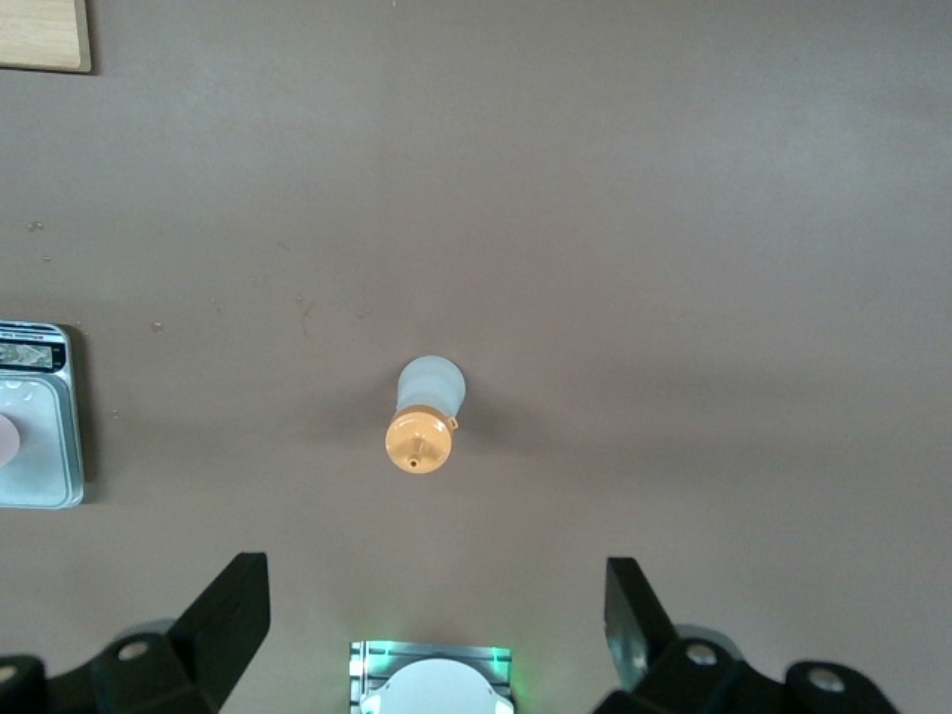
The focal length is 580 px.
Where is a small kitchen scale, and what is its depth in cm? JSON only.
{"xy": [40, 461], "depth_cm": 59.1}
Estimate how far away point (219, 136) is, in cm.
54.9
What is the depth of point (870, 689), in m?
0.10
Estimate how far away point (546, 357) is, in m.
0.61
